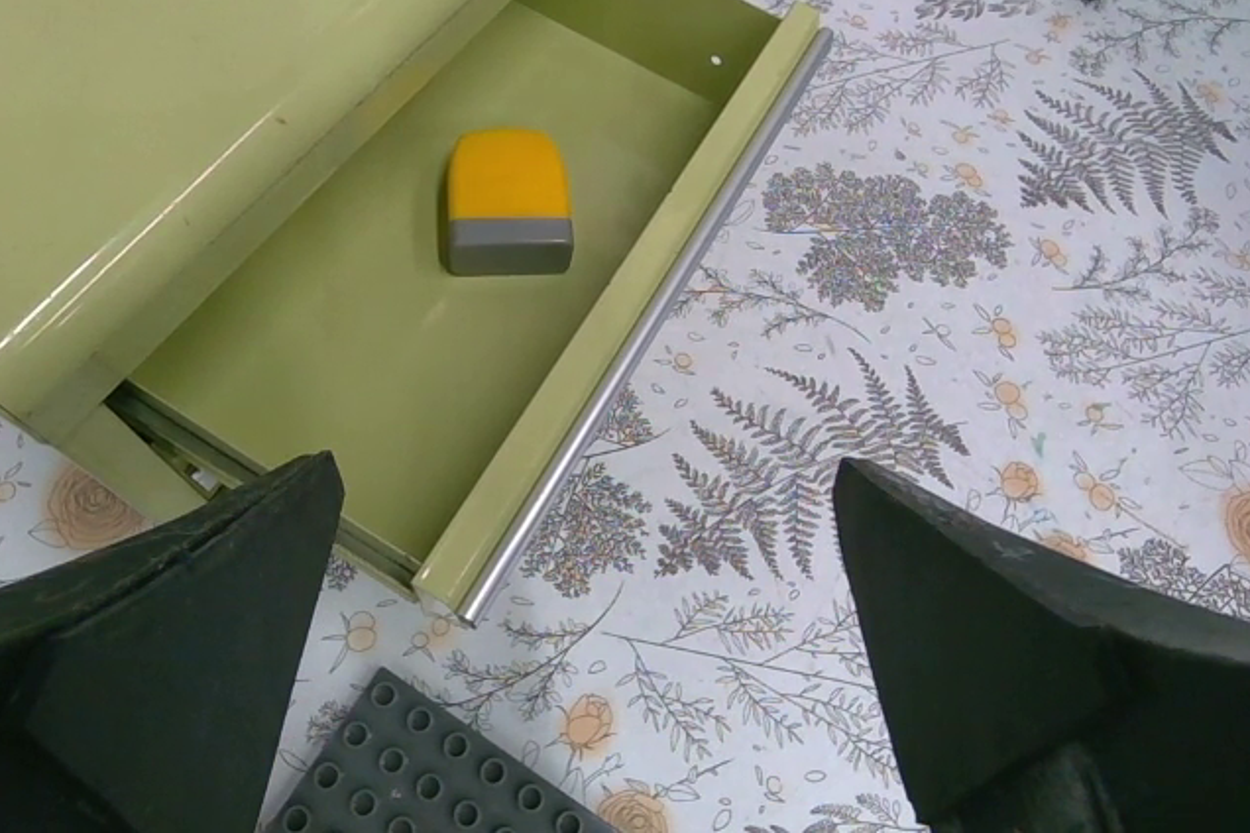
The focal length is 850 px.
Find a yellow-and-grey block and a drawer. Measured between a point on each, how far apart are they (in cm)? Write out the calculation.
Yellow-and-grey block: at (508, 175), depth ≈ 30.1 cm
Drawer: at (374, 360), depth ≈ 28.5 cm
Difference in the image plane ≈ 7.9 cm
Depth difference = 30.1 − 28.5 = 1.6 cm
Distance = √(difference in the image plane² + depth difference²) = √(7.9² + 1.6²) = 8.1 cm
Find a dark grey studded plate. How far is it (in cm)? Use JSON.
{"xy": [409, 775], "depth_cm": 29.8}
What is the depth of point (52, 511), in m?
0.33
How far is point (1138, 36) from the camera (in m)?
0.52
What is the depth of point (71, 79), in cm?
19.7
